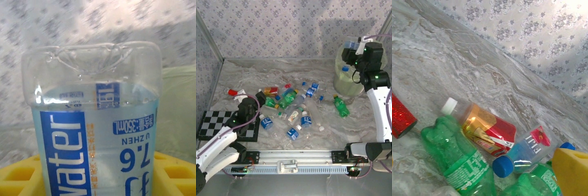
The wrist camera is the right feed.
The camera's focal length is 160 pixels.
The gap from the gripper tips to the red-orange bottle at <489, 131> is around 0.169 m.
The gap from the gripper tips to the blue-capped bottle at <526, 150> is around 0.210 m.
